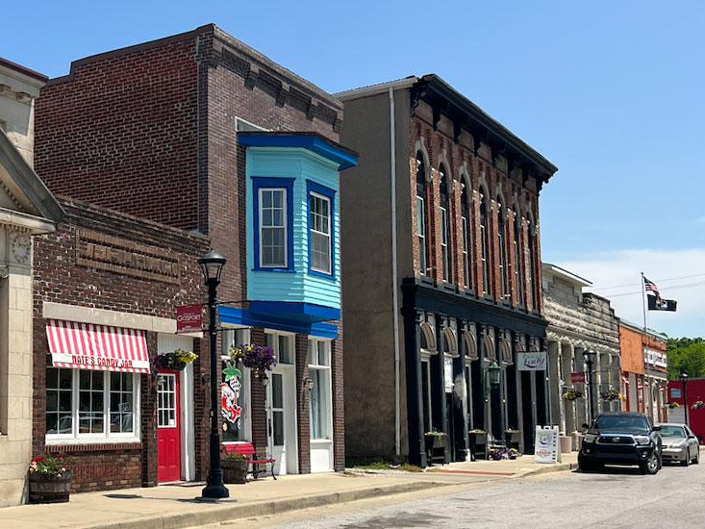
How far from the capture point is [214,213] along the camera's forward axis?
2093 centimetres

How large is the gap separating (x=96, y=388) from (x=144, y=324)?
156 centimetres

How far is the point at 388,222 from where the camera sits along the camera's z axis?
95.3ft

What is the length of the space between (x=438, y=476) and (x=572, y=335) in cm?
2149

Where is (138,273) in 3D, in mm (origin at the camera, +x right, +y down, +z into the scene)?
(-4003, 170, 18756)

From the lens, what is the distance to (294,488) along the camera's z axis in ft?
62.3

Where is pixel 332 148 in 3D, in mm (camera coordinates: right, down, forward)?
(-465, -2671, 23171)

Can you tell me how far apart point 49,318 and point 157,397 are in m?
3.20

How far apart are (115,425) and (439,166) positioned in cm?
1604

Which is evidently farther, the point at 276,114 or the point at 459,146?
the point at 459,146

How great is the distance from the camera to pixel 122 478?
18006mm

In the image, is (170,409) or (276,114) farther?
(276,114)

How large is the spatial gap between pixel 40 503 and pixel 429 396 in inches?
606

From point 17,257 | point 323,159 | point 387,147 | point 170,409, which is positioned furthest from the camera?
point 387,147

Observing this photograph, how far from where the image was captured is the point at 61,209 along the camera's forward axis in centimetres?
1654

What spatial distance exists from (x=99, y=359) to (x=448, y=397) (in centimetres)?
1590

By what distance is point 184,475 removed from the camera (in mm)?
19883

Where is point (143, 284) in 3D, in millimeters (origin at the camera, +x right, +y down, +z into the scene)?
(-3928, 371, 18913)

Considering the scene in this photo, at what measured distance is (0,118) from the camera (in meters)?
16.7

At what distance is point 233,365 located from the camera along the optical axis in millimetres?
21291

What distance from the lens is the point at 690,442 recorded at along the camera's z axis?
31.4 metres

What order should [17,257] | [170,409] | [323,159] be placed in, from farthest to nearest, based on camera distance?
[323,159]
[170,409]
[17,257]

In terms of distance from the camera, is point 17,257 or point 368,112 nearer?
point 17,257
